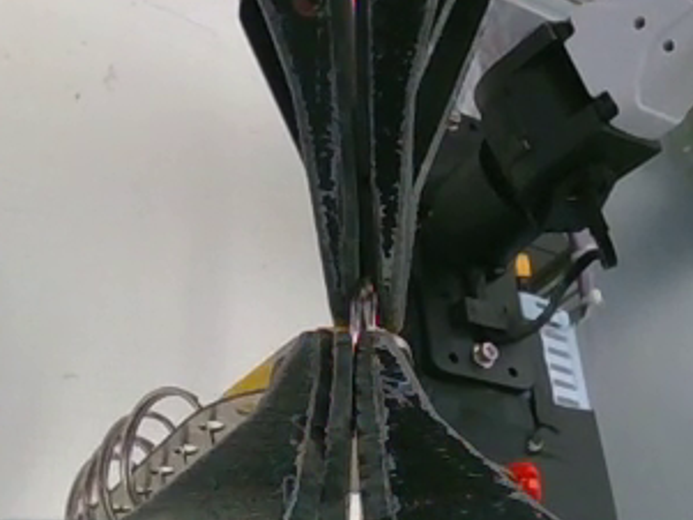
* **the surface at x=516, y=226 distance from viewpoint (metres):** 0.550
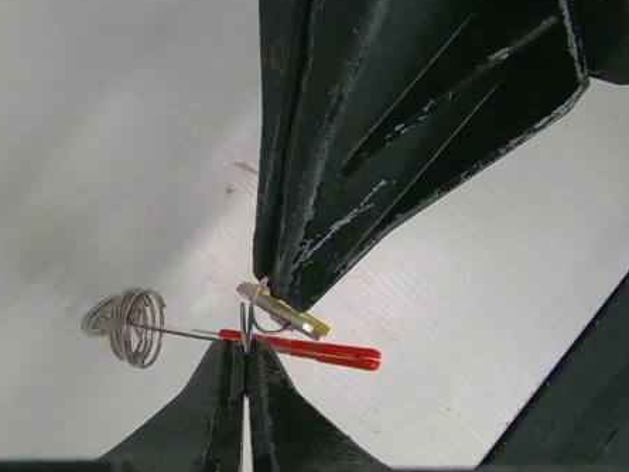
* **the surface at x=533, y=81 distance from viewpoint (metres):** 0.139
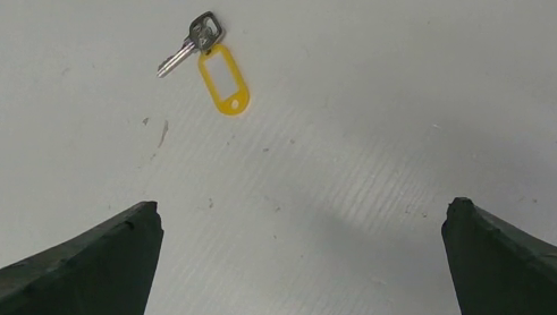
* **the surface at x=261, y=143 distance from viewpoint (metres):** 0.292
